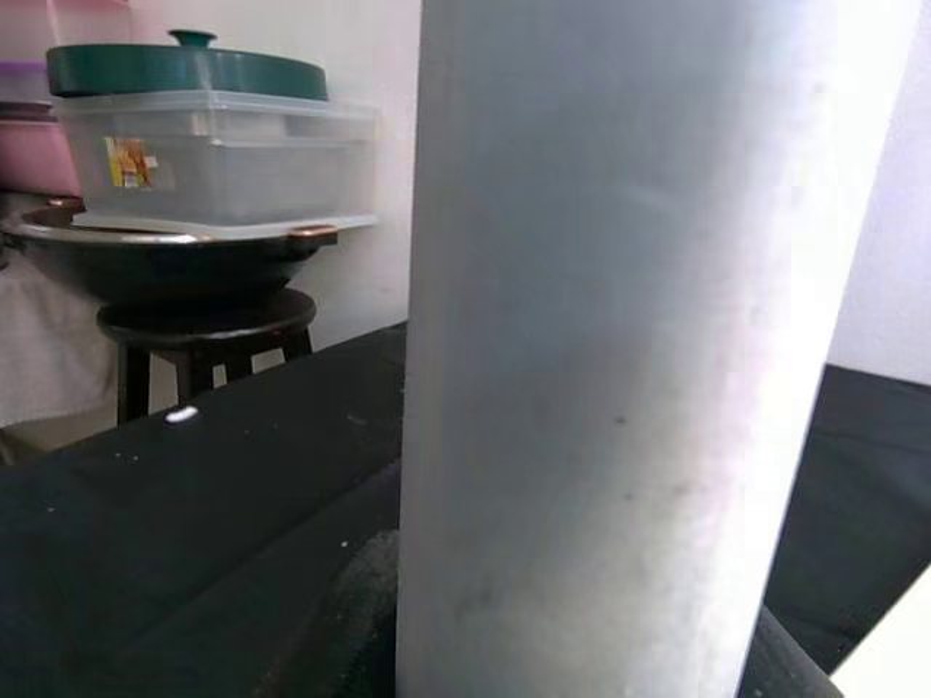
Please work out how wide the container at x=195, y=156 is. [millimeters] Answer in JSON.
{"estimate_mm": 142}
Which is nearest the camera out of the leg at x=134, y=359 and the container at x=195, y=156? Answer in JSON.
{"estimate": "container"}
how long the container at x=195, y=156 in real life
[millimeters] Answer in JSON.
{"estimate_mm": 375}
